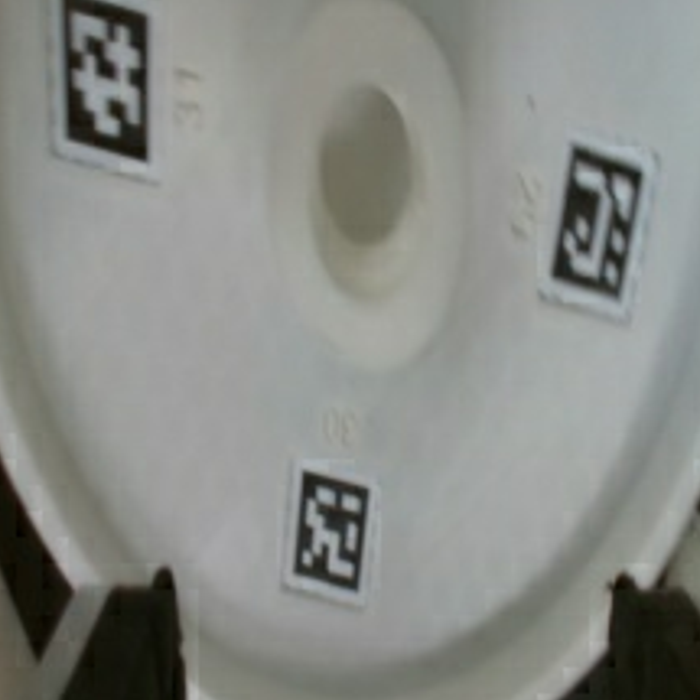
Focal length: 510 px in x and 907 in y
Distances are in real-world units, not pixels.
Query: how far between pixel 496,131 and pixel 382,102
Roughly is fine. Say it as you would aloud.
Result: Three centimetres
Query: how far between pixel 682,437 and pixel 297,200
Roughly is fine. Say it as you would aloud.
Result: Twelve centimetres
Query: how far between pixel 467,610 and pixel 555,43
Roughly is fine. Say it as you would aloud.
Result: Ten centimetres
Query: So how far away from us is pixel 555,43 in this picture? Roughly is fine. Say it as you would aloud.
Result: Thirteen centimetres
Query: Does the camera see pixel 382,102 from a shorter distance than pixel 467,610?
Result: Yep
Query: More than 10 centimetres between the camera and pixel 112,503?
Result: Yep
